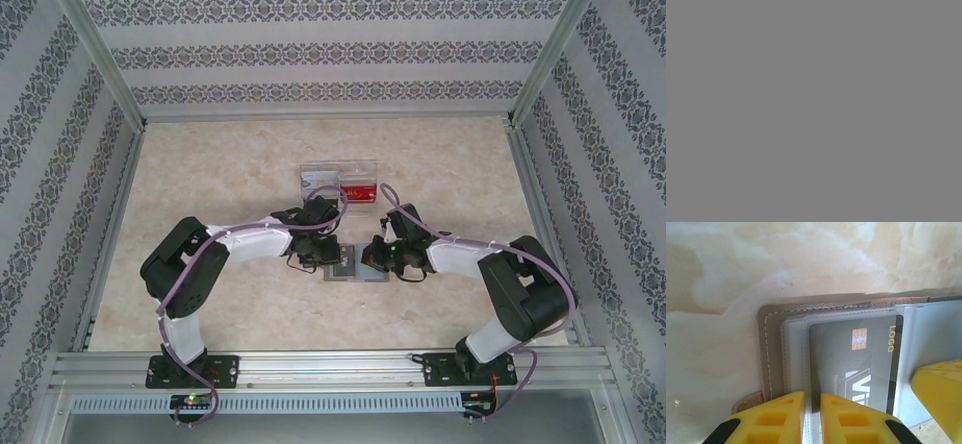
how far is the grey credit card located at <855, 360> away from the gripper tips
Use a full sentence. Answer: The grey credit card located at <855, 360> lies roughly 31 mm from the fingertips.
